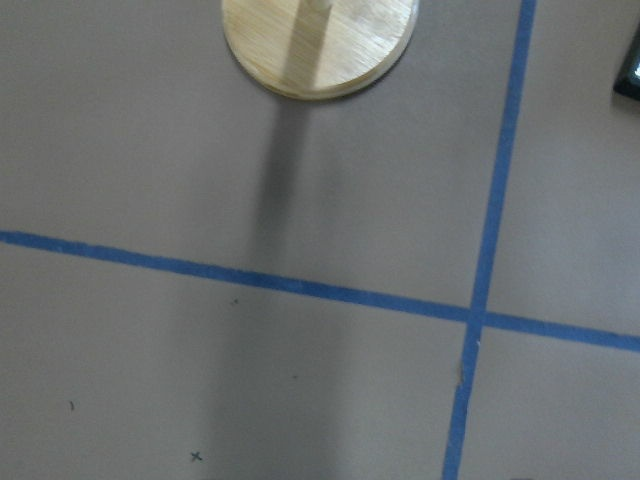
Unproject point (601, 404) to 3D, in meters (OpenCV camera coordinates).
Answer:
(0.180, 0.107, 0.295)

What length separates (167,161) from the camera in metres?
0.323

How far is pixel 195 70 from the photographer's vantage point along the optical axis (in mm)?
325

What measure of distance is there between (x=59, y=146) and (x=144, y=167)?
0.065 metres

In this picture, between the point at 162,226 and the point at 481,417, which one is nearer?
the point at 481,417

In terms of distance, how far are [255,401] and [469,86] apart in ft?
0.840

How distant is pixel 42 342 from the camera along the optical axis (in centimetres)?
32.2

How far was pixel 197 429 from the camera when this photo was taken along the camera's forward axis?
31.1 cm

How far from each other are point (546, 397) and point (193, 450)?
0.235 metres

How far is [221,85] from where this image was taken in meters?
0.323

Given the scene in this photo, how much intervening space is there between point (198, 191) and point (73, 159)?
0.094 meters

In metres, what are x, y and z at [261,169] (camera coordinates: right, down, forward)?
(-0.041, -0.047, 0.318)

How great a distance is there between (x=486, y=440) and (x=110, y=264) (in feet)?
0.913

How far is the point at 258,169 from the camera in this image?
1.044 ft

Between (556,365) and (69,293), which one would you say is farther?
(69,293)

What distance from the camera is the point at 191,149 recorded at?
32.2 cm

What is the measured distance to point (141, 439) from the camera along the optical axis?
0.313 metres

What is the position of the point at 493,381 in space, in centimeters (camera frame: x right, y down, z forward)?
(11.2, 9.3, 30.0)

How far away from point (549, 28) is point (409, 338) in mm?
228

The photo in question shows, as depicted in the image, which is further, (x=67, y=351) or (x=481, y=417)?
(x=67, y=351)

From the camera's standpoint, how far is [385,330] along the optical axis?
0.307m
